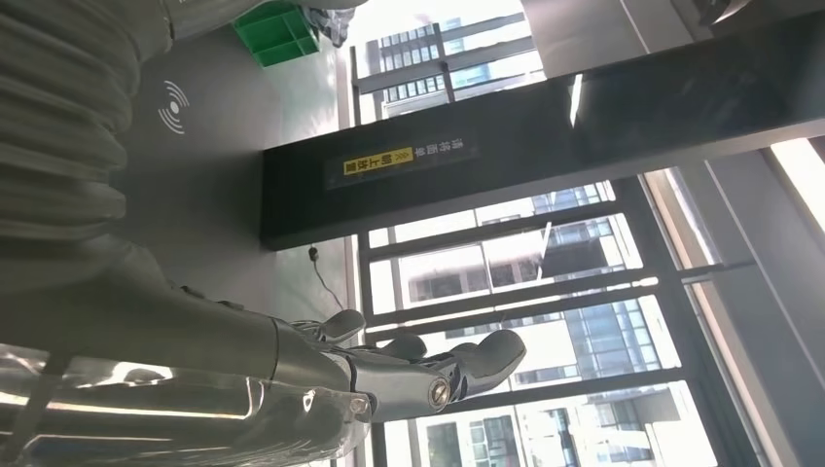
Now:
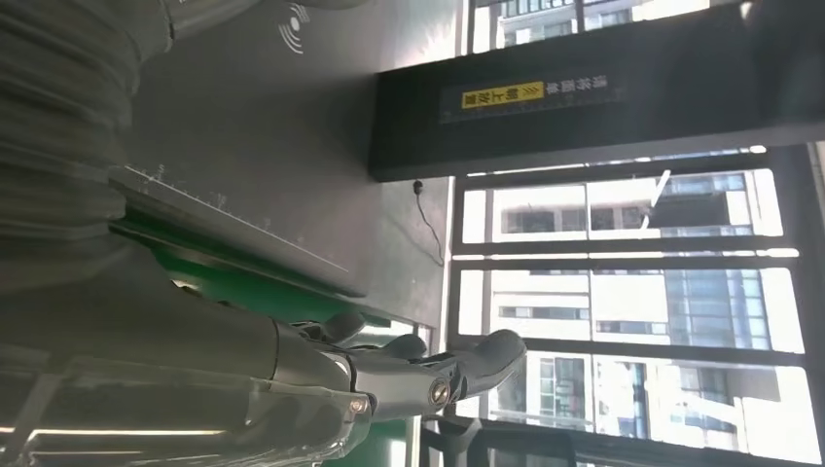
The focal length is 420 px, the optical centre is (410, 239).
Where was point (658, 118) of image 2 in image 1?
[508, 168]
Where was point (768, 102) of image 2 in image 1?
[584, 149]
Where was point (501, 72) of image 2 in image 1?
[374, 142]
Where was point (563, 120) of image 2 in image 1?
[434, 176]
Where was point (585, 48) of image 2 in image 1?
[445, 117]
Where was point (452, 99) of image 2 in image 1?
[335, 168]
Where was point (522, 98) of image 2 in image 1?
[396, 162]
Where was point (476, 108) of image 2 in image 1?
[356, 174]
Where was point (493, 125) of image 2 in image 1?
[375, 186]
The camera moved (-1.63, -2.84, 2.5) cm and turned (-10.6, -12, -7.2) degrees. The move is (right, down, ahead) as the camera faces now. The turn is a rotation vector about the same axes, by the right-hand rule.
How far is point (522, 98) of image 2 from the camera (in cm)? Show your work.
In image 1: (396, 162)
Lens distortion: small
Corrected for the turn = (396, 162) rotated by (10.6, 12, 7.2) degrees = (502, 80)
Shift in x = 502 - 522 = -20 px
Pixels from centre = 502 - 410 = 92 px
Depth = (focal length * move right - pixels from centre * move ahead) / shift = (420 * (-1.63) - 92 * 2.5) / (-20) = (-684.6 - 230) / (-20) = -914.6 / (-20) = 45.7 cm
